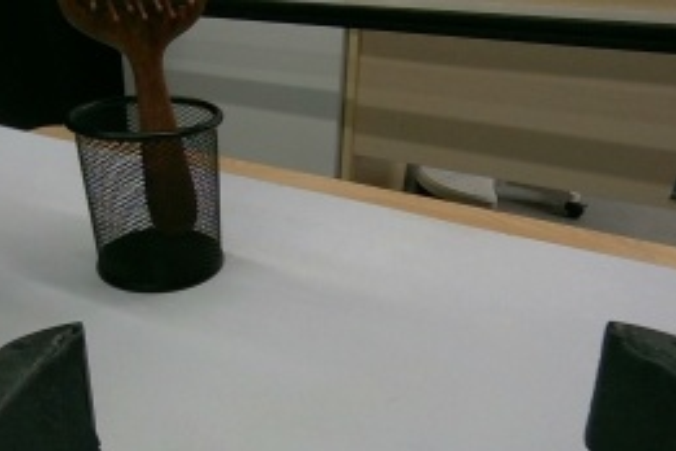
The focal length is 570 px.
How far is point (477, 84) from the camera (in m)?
1.347
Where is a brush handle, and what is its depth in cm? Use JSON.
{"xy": [161, 143], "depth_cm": 29.8}
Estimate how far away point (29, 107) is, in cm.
135.3
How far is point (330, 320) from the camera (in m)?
0.323
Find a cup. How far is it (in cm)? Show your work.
Pixel: (143, 195)
Opposite edges: (86, 194), (218, 194)
Size in the image = 218 - 86 = 132 px
Real size ≈ 7.6 cm
Distance from the camera = focal length * real size / size in the image = 570 * 7.6 / 132 = 32.8 cm
